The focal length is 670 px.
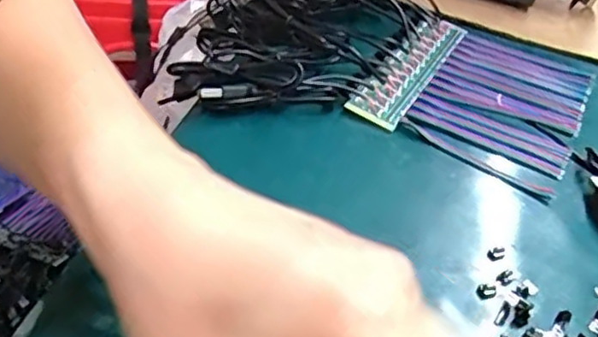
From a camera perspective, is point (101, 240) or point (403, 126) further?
point (403, 126)

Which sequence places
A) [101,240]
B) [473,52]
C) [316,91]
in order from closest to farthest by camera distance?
[101,240] < [316,91] < [473,52]

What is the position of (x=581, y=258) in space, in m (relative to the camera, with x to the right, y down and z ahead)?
(0.133, 0.042, 0.314)

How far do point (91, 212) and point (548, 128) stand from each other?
11.72 inches

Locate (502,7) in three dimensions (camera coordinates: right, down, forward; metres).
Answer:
(0.161, -0.127, 0.524)

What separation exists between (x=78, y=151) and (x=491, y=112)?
0.922 ft

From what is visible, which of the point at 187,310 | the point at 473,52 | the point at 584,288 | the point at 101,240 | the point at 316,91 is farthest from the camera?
the point at 473,52

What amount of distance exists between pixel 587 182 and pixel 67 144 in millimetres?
279

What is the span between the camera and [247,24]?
42.1 cm

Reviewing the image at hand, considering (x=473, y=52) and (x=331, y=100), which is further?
(x=473, y=52)

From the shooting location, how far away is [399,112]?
39.4cm

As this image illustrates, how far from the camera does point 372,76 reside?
40.5cm

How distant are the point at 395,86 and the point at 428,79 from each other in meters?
0.038

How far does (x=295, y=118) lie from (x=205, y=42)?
101mm

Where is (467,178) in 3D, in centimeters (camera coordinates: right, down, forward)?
(9.1, 0.5, 36.1)

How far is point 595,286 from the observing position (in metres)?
0.305

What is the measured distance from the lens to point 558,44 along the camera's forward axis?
49.4 centimetres

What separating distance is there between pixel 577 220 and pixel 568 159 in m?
0.053

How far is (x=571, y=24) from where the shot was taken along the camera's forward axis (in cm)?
52.1

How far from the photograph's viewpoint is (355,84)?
390 mm

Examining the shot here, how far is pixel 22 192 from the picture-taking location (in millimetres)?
1101

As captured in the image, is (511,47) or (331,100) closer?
(331,100)

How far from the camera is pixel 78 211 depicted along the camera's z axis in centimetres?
19.2
